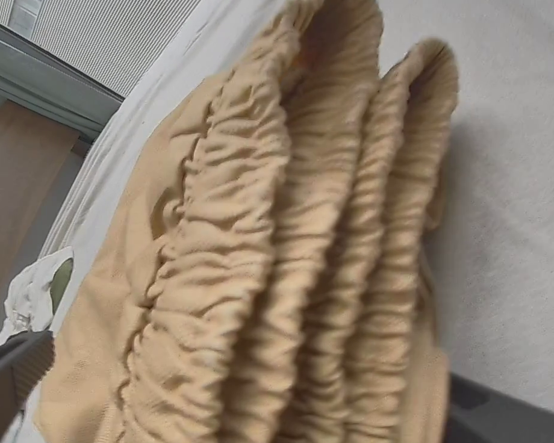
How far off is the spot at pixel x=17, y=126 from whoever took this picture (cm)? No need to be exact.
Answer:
97cm.
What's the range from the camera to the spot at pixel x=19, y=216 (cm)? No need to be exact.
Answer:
89cm.
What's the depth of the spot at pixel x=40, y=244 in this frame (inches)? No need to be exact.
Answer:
37in.
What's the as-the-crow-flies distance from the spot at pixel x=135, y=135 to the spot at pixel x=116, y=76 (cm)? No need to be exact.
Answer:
87cm.
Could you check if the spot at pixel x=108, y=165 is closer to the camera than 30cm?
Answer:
No.
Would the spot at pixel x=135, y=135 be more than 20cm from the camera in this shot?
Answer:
Yes.
